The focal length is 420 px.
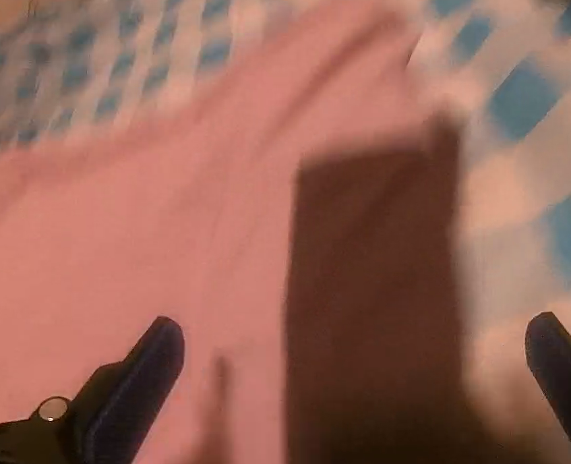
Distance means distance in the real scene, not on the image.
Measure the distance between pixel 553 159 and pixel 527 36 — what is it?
14.4 centimetres

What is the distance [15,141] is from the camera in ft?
2.26

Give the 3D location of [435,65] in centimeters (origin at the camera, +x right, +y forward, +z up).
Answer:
(12.9, 32.4, 14.6)

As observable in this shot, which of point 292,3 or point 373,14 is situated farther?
point 292,3

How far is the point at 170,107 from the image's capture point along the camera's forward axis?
556 millimetres

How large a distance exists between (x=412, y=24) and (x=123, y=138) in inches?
14.45

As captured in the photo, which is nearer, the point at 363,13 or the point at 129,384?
the point at 129,384

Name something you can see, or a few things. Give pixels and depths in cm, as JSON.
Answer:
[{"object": "pink cloth", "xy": [137, 239], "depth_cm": 33.5}]

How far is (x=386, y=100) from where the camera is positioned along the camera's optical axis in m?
0.33

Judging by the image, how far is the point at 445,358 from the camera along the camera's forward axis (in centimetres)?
18.4

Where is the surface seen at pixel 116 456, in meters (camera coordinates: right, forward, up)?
(-0.040, 0.077, -0.050)

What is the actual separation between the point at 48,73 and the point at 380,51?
67.5 centimetres

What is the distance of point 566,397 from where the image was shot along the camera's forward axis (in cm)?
7.6

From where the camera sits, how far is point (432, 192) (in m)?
0.24

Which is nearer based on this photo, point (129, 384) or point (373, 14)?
point (129, 384)

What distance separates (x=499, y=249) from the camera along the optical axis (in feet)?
0.65

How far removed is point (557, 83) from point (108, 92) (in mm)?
696

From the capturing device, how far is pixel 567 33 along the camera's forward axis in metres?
0.25
